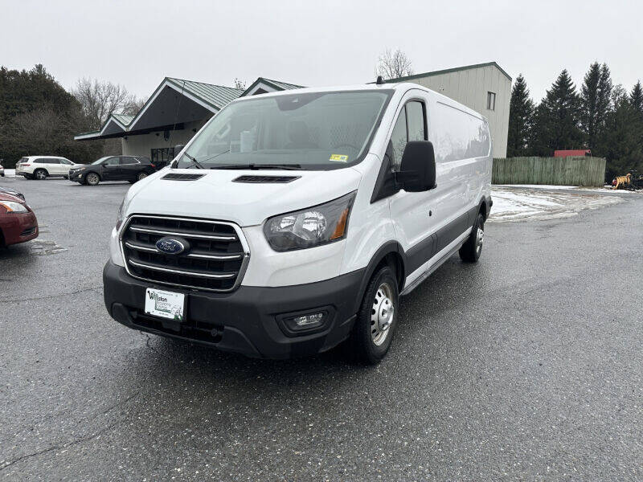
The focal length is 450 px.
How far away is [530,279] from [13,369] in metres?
5.46

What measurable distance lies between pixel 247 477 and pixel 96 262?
5.20 m

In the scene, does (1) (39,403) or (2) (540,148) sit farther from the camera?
(2) (540,148)

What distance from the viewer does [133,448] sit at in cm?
238

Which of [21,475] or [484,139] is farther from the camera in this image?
[484,139]

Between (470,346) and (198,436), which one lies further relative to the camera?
(470,346)

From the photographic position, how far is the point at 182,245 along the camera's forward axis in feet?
8.82

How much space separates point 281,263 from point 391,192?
1106mm

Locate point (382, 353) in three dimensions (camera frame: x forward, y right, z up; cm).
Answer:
(334, 45, -83)

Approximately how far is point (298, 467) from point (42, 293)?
4.05 metres

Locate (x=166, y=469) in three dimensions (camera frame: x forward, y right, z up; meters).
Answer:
(2.23, -0.76, -1.12)

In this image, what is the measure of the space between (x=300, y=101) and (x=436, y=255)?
195cm

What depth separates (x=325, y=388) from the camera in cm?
301

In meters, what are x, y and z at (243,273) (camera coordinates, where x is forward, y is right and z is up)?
(2.59, -0.45, -0.19)

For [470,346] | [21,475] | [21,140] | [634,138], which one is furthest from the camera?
[634,138]

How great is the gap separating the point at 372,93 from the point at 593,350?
2713 millimetres

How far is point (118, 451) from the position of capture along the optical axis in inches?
93.0

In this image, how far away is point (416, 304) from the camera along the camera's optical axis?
4699 millimetres

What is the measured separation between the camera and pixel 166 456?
7.62 feet

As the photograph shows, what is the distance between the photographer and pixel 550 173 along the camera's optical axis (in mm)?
29328

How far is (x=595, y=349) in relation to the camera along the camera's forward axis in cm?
363

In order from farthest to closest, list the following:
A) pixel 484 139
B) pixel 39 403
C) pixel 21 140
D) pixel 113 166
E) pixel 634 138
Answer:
pixel 634 138 > pixel 21 140 > pixel 113 166 > pixel 484 139 > pixel 39 403

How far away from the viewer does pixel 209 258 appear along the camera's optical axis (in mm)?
2641
